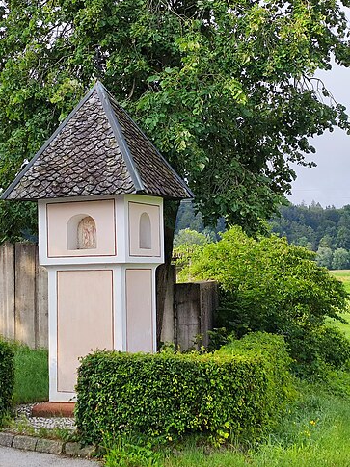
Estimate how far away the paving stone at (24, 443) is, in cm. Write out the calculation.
Opposite edges: (12, 441), (35, 446)
Physical span ≈ 28.2 cm
Span in the image = sqrt((35 - 12)^2 + (446 - 441)^2) = 24 px
Focal length ≈ 760 px
Depth = focal length * physical span / span in the image = 760 * 28.2 / 24 = 893.0 cm
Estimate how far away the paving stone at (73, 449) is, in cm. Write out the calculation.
Opposite edges: (64, 450), (80, 449)
Physical span ≈ 18.5 cm
Span in the image = sqrt((80 - 64)^2 + (450 - 449)^2) = 16 px
Depth = focal length * physical span / span in the image = 760 * 18.5 / 16 = 878.8 cm
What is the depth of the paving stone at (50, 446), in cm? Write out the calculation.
Opposite edges: (36, 444), (62, 448)
Physical span ≈ 31.0 cm
Span in the image = sqrt((62 - 36)^2 + (448 - 444)^2) = 26 px
Depth = focal length * physical span / span in the image = 760 * 31.0 / 26 = 906.2 cm
